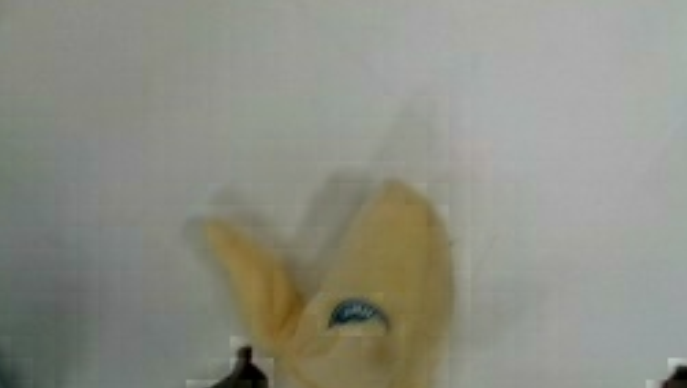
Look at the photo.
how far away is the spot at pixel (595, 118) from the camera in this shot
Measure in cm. 28.9 centimeters
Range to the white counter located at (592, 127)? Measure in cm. 28.9 centimeters
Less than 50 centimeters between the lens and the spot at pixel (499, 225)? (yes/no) yes
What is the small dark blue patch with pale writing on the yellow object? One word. Label
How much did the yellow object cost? Can't tell from the photo.
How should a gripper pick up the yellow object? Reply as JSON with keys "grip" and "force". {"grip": "around the wide main part", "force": "gentle"}
